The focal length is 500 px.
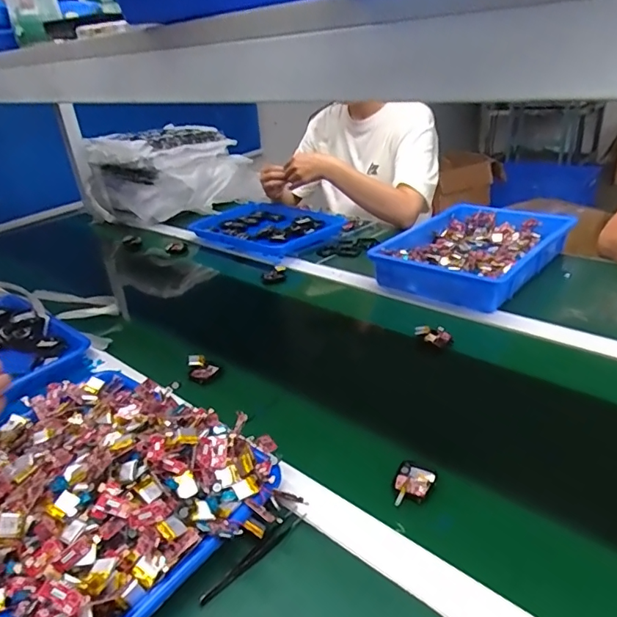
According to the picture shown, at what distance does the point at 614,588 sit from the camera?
39.2cm

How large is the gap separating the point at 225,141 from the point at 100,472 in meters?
1.090

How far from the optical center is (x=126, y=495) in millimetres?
416

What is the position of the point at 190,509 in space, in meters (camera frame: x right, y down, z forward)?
(-0.103, 0.174, 0.428)

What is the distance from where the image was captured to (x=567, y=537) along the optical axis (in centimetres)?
42.0

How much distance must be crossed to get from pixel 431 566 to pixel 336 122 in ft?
3.649

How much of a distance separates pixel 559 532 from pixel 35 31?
796 mm

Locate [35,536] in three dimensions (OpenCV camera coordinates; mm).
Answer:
(-229, 191, 410)

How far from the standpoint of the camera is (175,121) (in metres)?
1.373

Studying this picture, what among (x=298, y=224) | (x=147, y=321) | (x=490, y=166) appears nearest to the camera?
(x=298, y=224)

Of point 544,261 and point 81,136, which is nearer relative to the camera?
point 544,261

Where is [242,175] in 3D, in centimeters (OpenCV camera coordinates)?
(-19.3, -38.7, 144.7)

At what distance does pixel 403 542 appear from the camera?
473mm

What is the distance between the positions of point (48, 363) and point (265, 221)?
618mm

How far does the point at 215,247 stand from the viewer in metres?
1.142

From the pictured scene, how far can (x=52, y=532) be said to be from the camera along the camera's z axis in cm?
39.6

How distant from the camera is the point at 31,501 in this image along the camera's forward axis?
42.7 centimetres

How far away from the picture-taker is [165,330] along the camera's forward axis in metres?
1.740

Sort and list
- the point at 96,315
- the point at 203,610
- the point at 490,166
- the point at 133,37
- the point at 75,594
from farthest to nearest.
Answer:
the point at 490,166
the point at 96,315
the point at 133,37
the point at 203,610
the point at 75,594

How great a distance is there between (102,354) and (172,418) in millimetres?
292

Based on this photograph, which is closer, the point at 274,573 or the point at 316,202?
the point at 274,573

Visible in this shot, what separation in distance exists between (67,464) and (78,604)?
0.457 feet

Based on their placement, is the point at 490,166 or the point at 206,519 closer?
the point at 206,519
